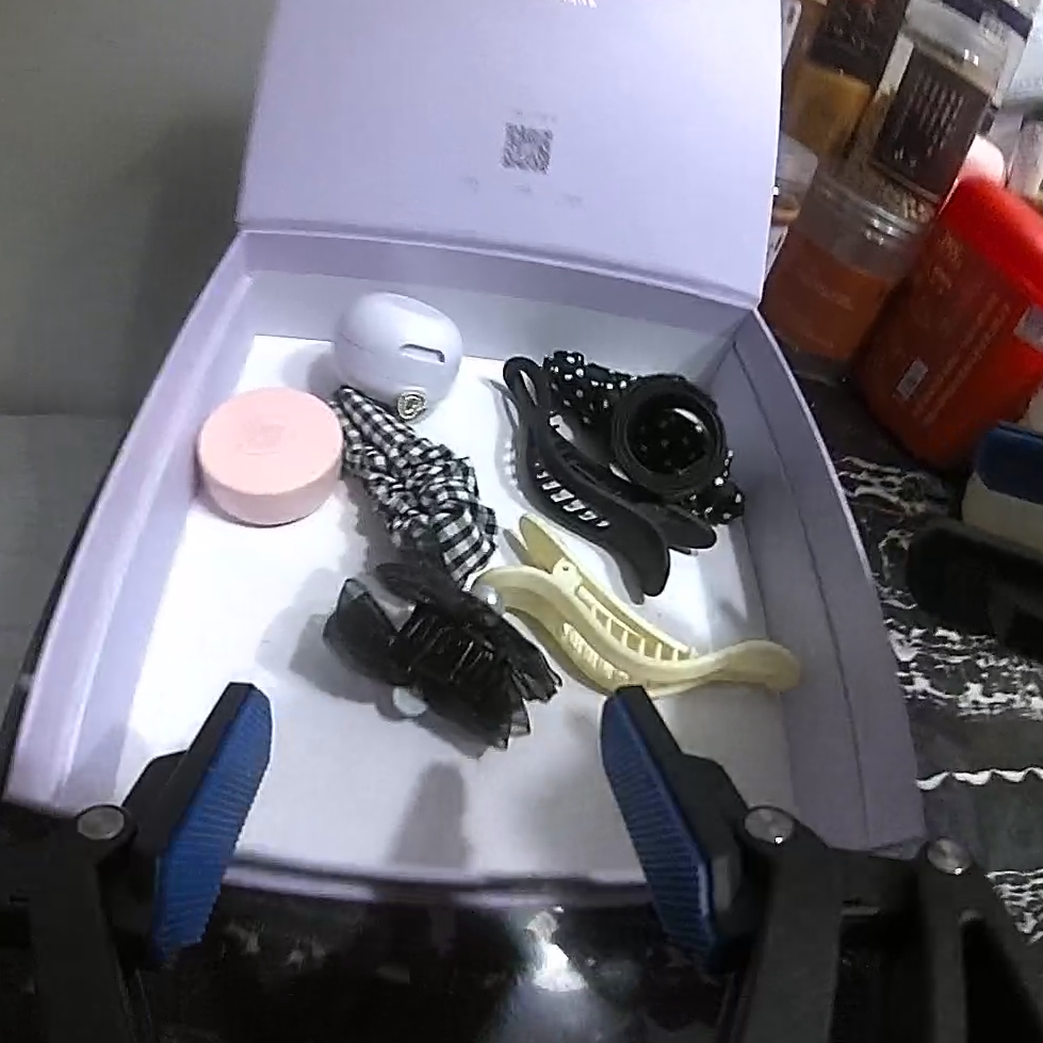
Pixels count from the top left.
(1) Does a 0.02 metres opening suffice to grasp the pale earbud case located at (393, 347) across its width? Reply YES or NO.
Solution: NO
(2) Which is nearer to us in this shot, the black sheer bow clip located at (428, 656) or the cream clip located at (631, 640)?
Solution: the black sheer bow clip
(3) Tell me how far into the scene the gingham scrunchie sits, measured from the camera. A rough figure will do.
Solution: approx. 0.20 metres
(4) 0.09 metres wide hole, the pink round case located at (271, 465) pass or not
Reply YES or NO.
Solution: YES
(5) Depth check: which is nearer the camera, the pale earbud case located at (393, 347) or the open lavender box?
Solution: the open lavender box
